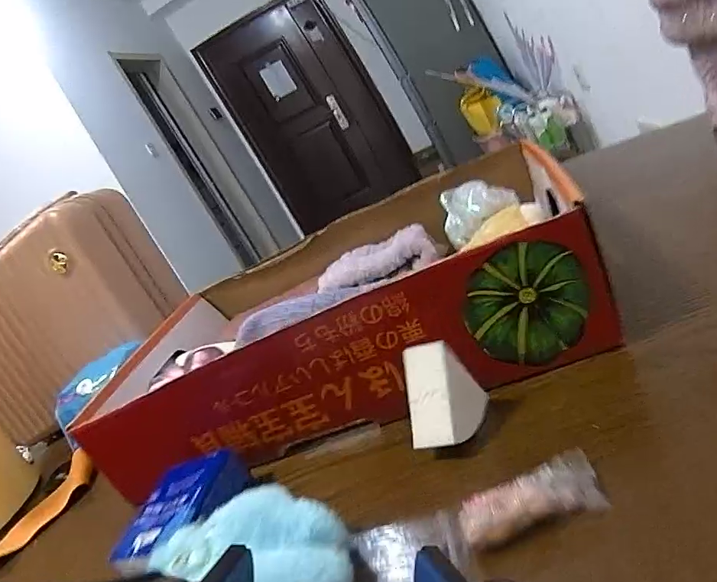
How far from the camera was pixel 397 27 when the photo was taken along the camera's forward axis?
2.752m

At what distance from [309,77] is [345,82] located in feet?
0.964

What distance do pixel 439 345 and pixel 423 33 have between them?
288.7 centimetres

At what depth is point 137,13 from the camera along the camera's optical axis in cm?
391.2

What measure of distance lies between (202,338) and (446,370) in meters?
0.306

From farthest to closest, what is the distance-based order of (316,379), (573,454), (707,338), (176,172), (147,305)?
1. (176,172)
2. (147,305)
3. (316,379)
4. (707,338)
5. (573,454)

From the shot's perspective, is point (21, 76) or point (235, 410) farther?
point (21, 76)

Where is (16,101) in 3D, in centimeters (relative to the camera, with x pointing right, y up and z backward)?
(-175.8, 112.2, -252.8)

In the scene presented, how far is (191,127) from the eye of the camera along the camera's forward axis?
3.975m

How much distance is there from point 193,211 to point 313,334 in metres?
3.289

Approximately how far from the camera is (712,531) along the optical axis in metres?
0.134

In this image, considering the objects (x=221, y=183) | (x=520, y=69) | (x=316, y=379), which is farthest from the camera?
(x=221, y=183)

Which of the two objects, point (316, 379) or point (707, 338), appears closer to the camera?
point (707, 338)

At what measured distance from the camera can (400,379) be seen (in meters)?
0.268

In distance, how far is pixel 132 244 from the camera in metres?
0.635

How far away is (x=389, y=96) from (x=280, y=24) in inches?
42.68

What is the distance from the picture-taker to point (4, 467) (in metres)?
0.474

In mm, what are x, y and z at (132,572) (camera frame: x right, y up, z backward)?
(-110, -132, -235)

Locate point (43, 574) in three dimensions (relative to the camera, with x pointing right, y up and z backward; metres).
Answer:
(-0.224, -0.188, -0.318)

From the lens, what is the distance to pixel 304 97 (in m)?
4.552

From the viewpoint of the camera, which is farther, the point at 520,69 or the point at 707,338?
the point at 520,69

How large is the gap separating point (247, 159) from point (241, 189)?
62.7 centimetres

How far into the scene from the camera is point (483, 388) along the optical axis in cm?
26.2
